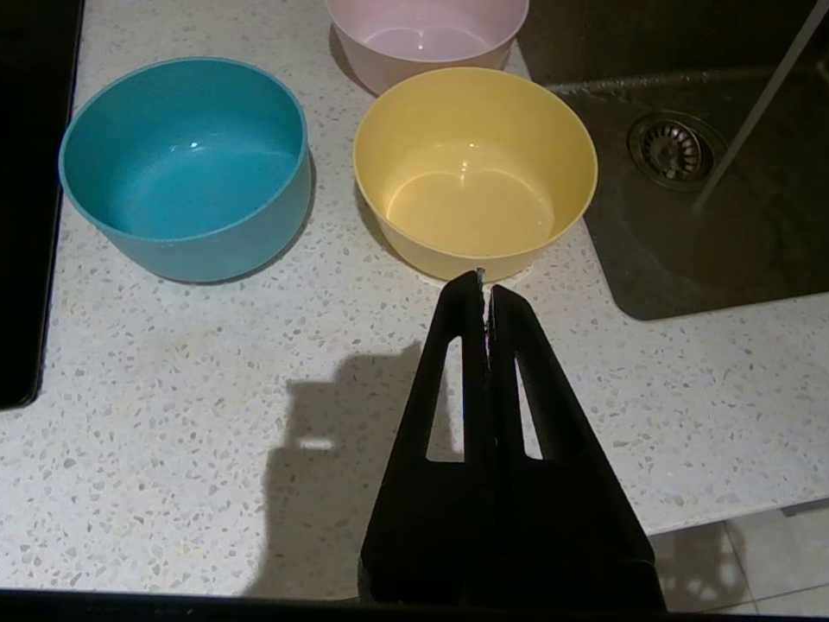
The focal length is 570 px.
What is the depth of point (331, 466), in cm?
26.7
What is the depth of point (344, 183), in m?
0.34
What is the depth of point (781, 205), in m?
0.36
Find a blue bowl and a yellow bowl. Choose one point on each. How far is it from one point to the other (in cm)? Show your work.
Blue bowl: at (190, 163), depth: about 32.8 cm
Yellow bowl: at (476, 168), depth: about 33.8 cm
Difference across the image: about 16.7 cm
Depth difference = 33.8 - 32.8 = 1.0 cm
Straight-line distance = sqrt(difference across the image^2 + depth difference^2) = sqrt(16.7^2 + 1.0^2) = 16.7 cm
